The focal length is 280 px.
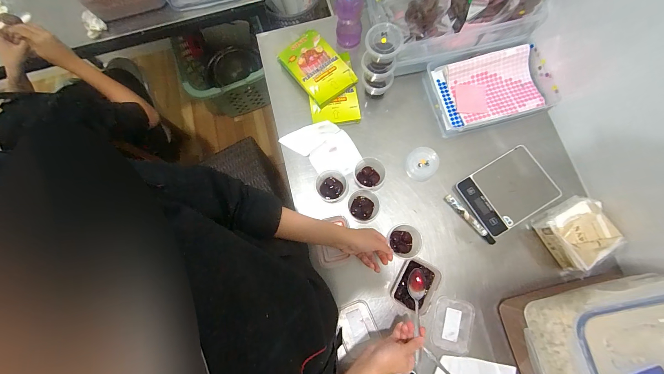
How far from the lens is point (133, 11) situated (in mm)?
768

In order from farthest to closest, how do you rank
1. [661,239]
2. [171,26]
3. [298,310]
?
[171,26] > [661,239] > [298,310]

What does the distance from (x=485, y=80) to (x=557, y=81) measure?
15.6 centimetres

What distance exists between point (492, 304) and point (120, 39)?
1211 mm

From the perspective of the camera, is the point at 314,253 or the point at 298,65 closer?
the point at 314,253

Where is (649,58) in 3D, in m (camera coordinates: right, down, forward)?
(0.652, -0.263, 0.576)

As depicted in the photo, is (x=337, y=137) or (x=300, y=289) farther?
(x=337, y=137)

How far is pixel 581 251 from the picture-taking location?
0.572 m

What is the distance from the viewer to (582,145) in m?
0.642

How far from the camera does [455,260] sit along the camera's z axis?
0.643m

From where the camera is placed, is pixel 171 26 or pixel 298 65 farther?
pixel 171 26

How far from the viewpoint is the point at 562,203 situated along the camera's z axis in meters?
0.617

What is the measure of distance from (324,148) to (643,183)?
680 millimetres

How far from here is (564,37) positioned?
2.176 feet

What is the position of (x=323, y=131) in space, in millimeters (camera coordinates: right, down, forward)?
(-22, -140, 703)

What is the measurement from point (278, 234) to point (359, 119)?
376 mm

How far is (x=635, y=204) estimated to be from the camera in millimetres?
587

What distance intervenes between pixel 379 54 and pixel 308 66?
21.1cm

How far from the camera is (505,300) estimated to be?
0.618 metres

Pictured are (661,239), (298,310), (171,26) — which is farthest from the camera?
(171,26)

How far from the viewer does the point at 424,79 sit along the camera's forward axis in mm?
723

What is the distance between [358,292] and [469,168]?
396mm

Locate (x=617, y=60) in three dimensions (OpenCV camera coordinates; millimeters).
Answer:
(620, -274, 608)
